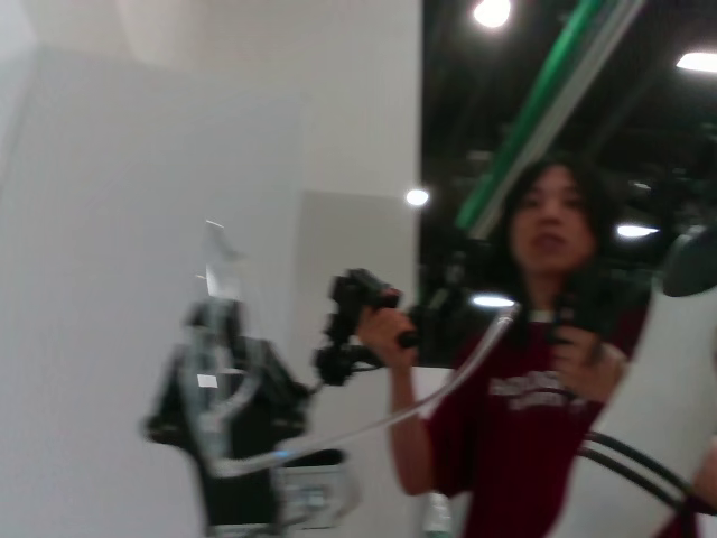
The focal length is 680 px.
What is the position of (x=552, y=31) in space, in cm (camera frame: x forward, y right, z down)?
(402.3, 117.7, -140.4)

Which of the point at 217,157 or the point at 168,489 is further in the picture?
the point at 217,157

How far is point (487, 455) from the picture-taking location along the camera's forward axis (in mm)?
1198

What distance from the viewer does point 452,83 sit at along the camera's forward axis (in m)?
4.483

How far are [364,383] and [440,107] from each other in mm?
3198

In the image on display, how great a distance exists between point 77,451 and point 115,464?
0.046m

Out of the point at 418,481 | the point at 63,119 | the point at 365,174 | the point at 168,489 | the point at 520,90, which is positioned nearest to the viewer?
the point at 168,489

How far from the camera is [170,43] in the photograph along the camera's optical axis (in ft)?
6.082

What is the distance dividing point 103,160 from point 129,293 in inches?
7.54

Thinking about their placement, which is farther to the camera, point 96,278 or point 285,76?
point 285,76

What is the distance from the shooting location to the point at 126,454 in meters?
0.794

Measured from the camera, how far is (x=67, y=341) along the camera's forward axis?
2.719ft

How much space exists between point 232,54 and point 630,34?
8.726 feet

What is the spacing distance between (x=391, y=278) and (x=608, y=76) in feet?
9.446

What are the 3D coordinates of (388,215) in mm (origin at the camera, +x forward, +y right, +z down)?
(2074, 113, -172)

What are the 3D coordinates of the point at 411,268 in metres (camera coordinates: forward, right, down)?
(2.020, 0.180, -0.011)

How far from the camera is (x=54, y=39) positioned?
1.054 metres

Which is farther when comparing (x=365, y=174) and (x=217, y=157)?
(x=365, y=174)

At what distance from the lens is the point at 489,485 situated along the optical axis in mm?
1192

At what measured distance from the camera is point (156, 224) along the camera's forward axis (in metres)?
0.896

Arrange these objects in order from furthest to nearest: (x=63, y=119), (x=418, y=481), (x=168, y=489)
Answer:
(x=418, y=481)
(x=63, y=119)
(x=168, y=489)

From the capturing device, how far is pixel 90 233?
0.879 meters

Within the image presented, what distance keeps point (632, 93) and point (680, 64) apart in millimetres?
316
